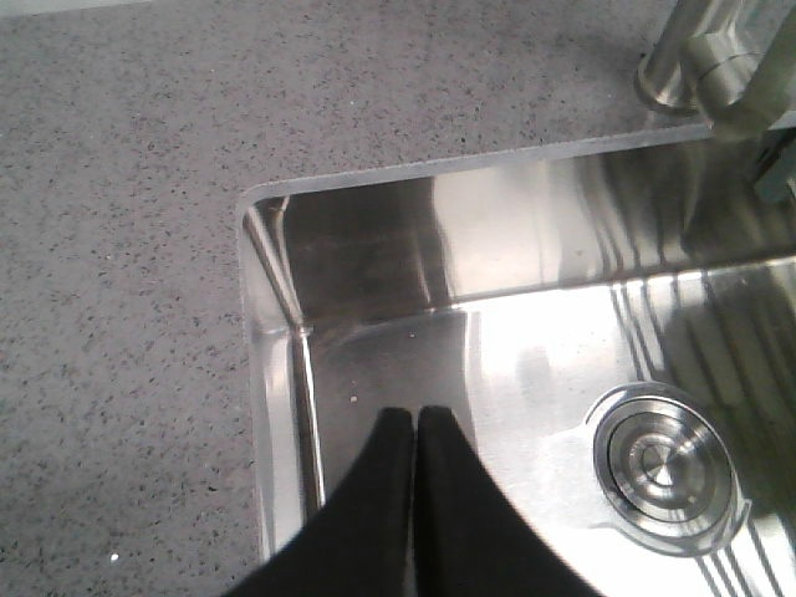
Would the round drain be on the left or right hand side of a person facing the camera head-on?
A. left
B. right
A
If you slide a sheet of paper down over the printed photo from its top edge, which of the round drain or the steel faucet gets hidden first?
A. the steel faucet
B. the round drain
A
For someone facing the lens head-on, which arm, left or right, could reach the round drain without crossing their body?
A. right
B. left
B
